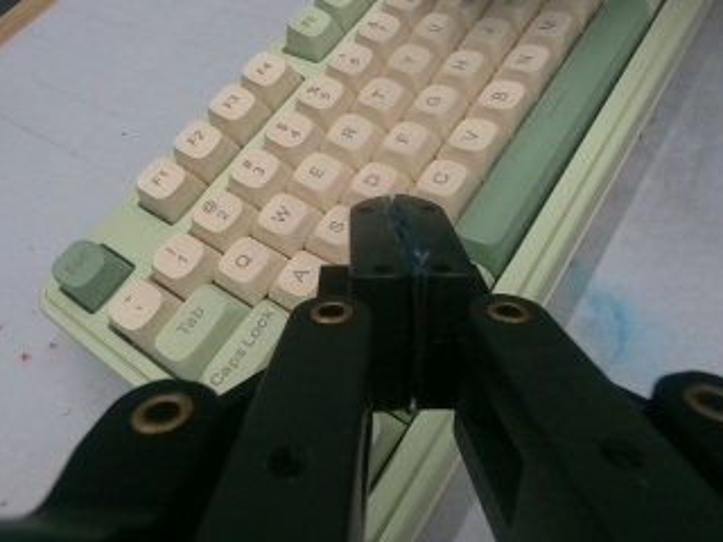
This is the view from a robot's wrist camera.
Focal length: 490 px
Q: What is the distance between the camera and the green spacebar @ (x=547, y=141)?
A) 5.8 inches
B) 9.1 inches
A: A
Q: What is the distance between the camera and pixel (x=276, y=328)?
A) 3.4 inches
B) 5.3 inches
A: B
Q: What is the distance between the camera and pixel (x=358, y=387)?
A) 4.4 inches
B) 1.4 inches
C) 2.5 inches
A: C
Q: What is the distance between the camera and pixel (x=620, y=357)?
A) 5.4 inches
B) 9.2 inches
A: A
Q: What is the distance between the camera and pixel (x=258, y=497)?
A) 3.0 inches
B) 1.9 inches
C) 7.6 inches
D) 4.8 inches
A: B
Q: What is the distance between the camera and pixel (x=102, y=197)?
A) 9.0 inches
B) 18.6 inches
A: A
